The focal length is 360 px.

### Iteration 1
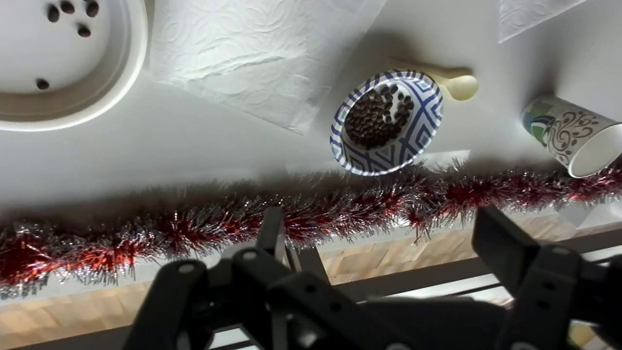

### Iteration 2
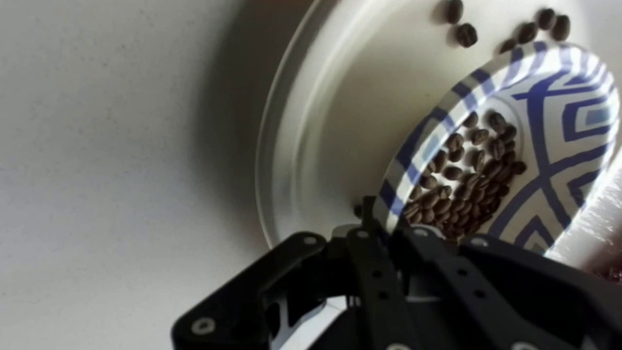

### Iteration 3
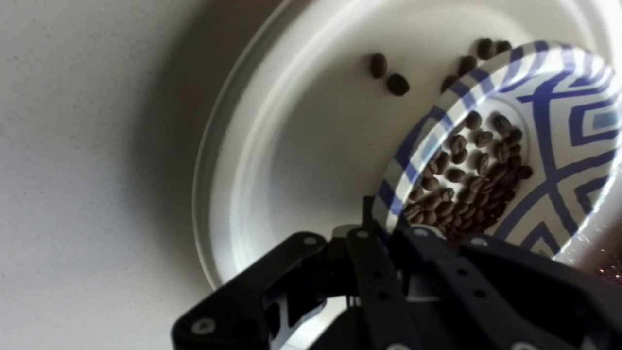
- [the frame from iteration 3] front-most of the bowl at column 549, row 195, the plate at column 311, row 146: the plate
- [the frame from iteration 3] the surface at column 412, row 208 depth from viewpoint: 17.6cm
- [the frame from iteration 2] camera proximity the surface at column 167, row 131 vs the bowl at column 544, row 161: the surface at column 167, row 131
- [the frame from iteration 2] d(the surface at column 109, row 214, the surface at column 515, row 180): 19.8cm
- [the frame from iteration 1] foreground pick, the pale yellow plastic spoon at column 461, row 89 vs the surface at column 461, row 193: the pale yellow plastic spoon at column 461, row 89
